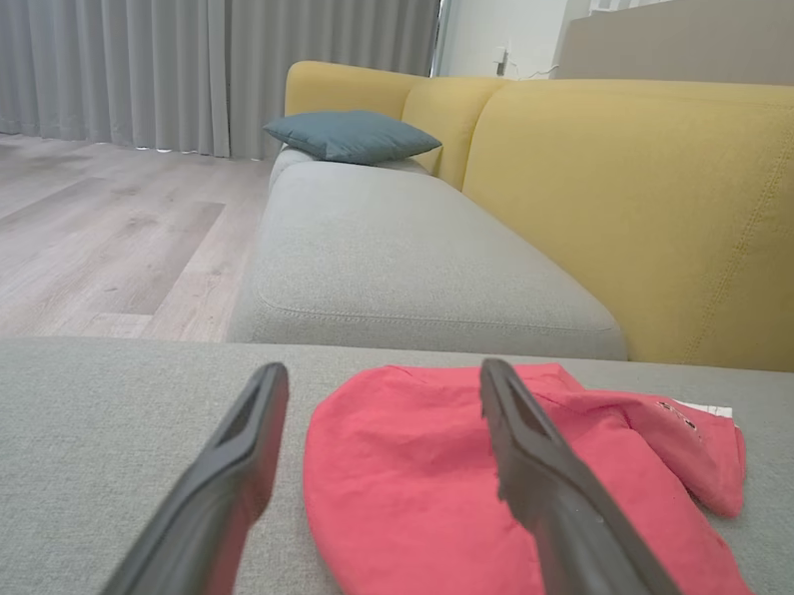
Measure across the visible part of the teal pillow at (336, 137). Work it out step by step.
Real size ≈ 57.6 cm
Endpoints: (274, 137), (432, 137)
Apparent size = 432 − 274 = 158 px
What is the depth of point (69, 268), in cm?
143.6
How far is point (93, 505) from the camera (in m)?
0.256
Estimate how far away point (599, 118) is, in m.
0.898
